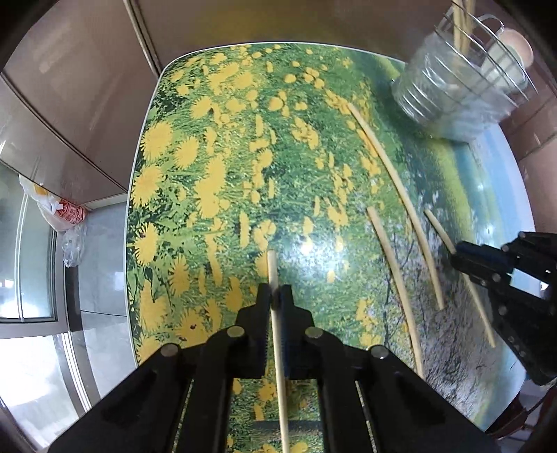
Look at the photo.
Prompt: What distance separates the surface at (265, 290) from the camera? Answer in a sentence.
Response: The distance from the camera to the surface at (265, 290) is 4.4 inches.

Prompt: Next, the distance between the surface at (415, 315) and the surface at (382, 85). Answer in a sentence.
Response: The 3D distance between the surface at (415, 315) and the surface at (382, 85) comes to 9.3 inches.

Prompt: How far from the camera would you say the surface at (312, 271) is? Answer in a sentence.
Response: In camera coordinates, the surface at (312, 271) has a depth of 5.3 inches.

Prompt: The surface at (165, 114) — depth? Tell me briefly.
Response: The surface at (165, 114) sits 6.2 inches from the camera.

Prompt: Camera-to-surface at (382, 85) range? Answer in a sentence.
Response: The distance between the lens and the surface at (382, 85) is 7.0 inches.

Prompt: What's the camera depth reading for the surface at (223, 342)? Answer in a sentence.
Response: In camera coordinates, the surface at (223, 342) has a depth of 2.8 inches.

